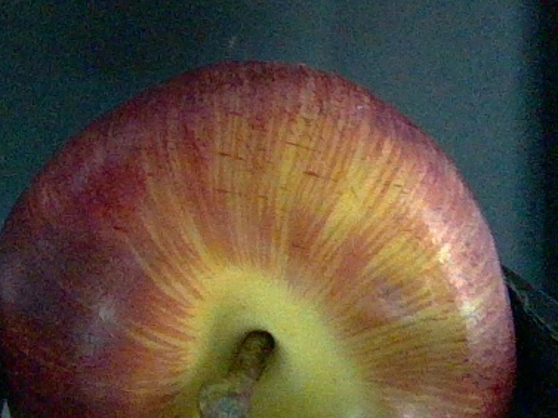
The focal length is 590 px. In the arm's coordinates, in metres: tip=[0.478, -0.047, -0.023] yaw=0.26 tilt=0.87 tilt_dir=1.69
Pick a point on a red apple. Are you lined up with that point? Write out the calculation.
Red apple: at (249, 285)
Going straight down, the gripper lands at: (243, 275)
Error right in the picture ≈ -0.007 m
Error up in the picture ≈ -0.004 m
Picture right, in the arm's axes = (cos(yaw), sin(yaw)) = (cos(0.26), sin(0.26)) = (0.966, 0.257)
Picture up, in the arm's axes = (-sin(yaw), cos(yaw)) = (-0.257, 0.966)
Move = error right * picture right + error up * picture up = -0.007 * (0.966, 0.257) + (-0.004) * (-0.257, 0.966) = (-0.006, -0.006) m
Target = tip + move = (0.478, -0.047) + (-0.006, -0.006) = (0.472, -0.053) m
Distance to move = sqrt((-0.006)^2 + (-0.006)^2) = 0.008 m
Lined up (within 0.02 m)? 0.008 < 0.02, so yes
